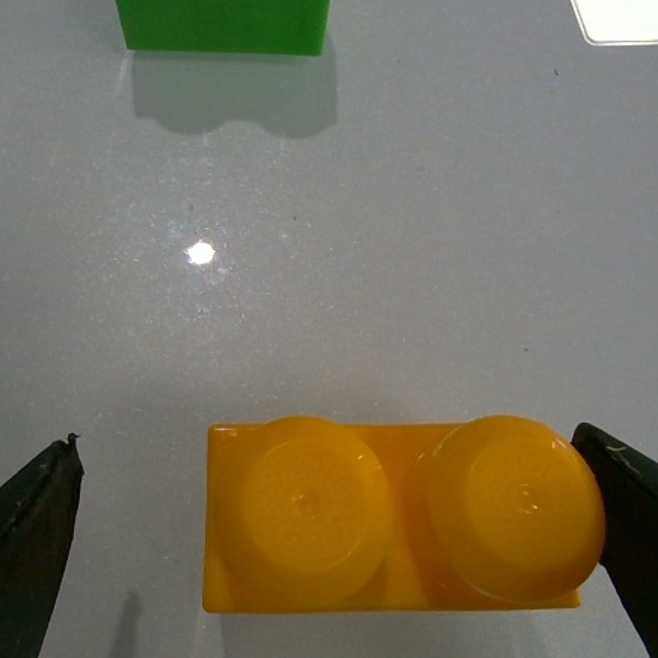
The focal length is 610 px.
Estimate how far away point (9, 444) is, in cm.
14.9
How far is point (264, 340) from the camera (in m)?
0.16
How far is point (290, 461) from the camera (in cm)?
8.7
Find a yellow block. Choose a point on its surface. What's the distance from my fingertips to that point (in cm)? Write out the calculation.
Where the fingertips would meet: pixel (306, 432), depth: about 10.2 cm
Yellow block: pixel (476, 515), depth: about 8.4 cm
Ahead = object depth - fingertip depth = 8.4 - 10.2 = -1.8 cm
Right of the fingertips: about 2.2 cm
Down from the fingertips: about 0.8 cm
Straight-line distance = sqrt(ahead^2 + right^2 + down^2) = sqrt((-1.8)^2 + 2.2^2 + 0.8^2) = 3.0 cm
